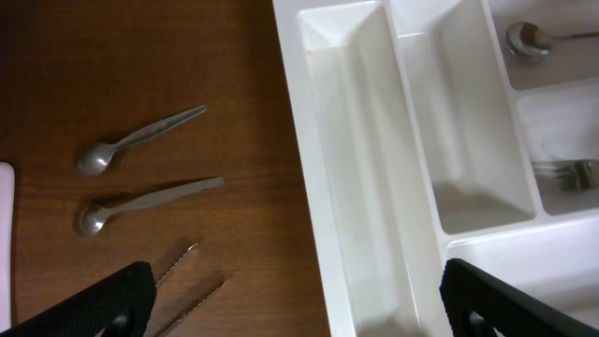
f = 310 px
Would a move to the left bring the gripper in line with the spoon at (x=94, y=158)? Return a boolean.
true

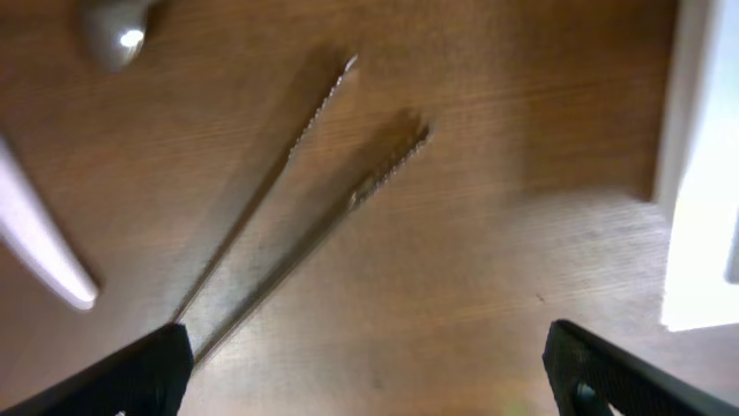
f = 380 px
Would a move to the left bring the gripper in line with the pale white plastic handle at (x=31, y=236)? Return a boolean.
true

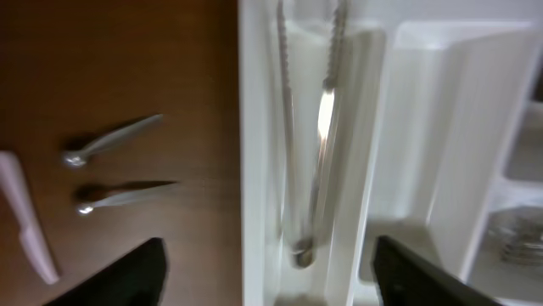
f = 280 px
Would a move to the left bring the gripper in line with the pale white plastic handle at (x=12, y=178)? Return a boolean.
true

